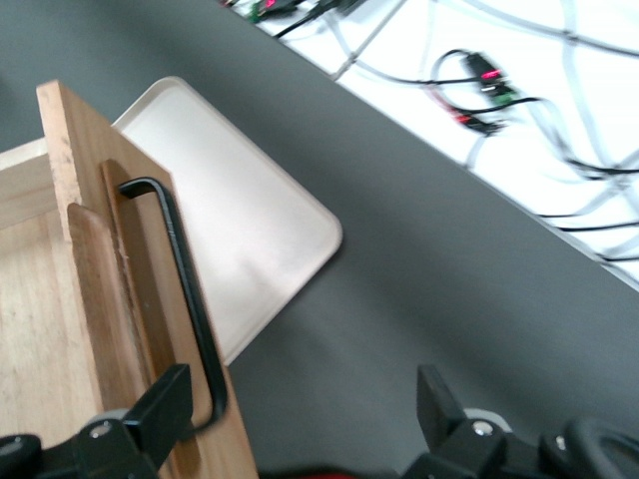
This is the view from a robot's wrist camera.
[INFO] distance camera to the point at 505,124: 51.1 cm.
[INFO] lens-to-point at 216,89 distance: 58.1 cm.
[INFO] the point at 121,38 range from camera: 62.5 cm.
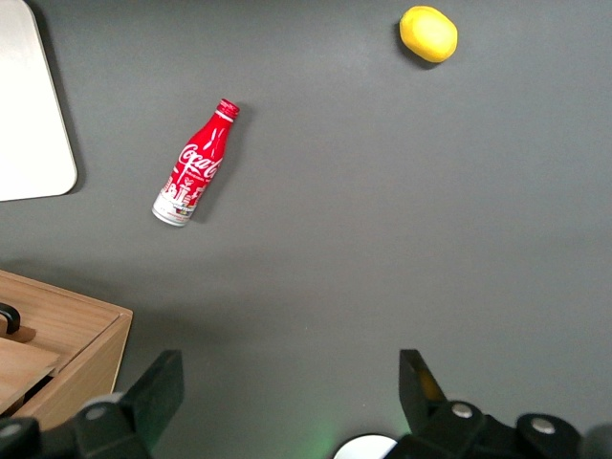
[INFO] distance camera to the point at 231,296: 60.1 cm.
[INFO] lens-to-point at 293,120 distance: 53.4 cm.
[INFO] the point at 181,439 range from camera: 66.8 cm.
